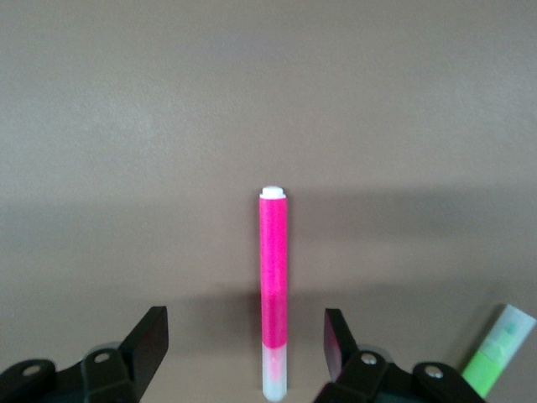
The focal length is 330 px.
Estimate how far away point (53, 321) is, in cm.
21.0
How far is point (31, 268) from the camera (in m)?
0.21
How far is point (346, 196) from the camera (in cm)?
19.4
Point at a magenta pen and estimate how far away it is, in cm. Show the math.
Position in the image: (273, 201)
Edge pixels: (261, 293), (286, 293)
Size in the image = 286 - 261 = 25 px
True size: about 1.5 cm
Depth = focal length * true size / size in the image = 330 * 1.5 / 25 = 19.8 cm
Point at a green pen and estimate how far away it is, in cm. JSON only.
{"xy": [513, 325], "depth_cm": 19.4}
